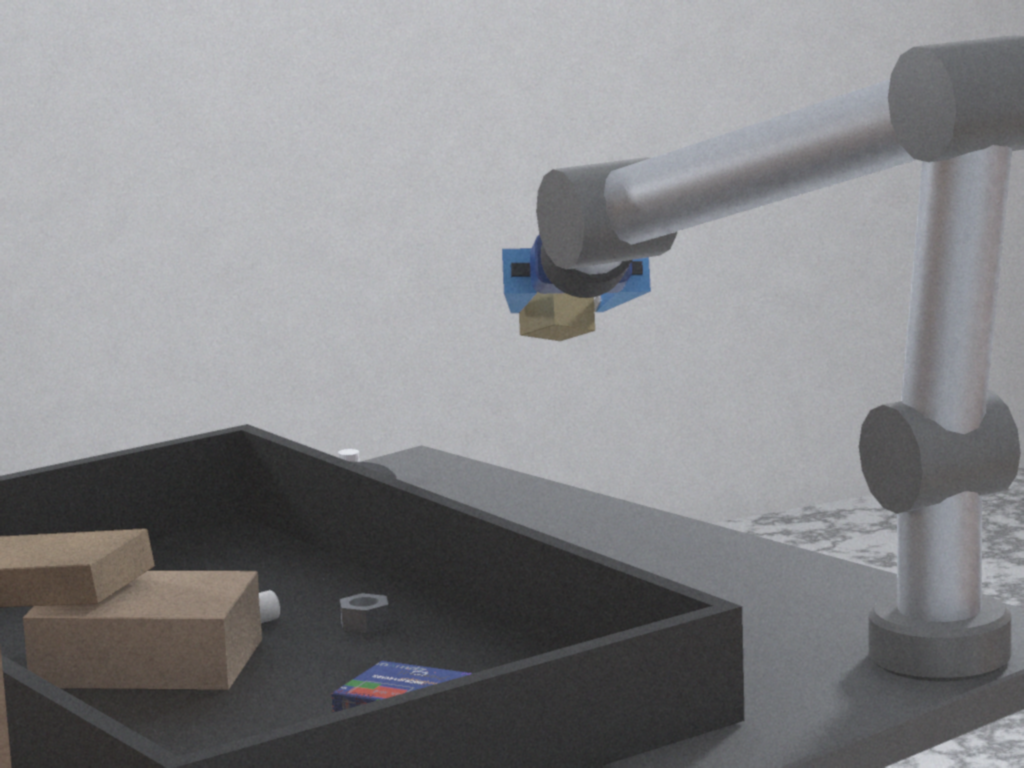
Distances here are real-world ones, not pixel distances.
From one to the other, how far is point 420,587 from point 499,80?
2948mm

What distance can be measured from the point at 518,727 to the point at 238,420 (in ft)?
10.500

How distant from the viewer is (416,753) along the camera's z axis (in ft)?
5.201

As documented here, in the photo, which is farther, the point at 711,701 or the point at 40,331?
the point at 40,331

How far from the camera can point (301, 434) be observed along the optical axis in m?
4.843

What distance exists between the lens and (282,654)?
187.6 cm

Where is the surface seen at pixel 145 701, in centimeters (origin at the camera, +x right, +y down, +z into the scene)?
(-23.6, 20.5, 179.8)

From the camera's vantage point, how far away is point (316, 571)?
205.0 cm

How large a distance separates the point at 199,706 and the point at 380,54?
3072mm

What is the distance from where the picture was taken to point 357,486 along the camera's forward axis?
2042 mm

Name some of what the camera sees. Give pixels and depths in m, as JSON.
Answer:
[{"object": "nut", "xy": [364, 613], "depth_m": 1.907}, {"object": "box", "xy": [150, 634], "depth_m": 1.809}]

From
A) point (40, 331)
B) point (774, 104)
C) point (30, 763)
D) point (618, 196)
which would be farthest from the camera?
point (774, 104)

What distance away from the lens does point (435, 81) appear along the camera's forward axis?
4.813 metres

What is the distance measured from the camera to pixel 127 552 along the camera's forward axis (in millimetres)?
1854

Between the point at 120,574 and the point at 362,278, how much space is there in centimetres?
300.3

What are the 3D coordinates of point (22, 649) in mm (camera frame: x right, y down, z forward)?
(-335, 182, 1907)

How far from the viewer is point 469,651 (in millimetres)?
1867

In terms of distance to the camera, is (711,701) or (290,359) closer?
(711,701)
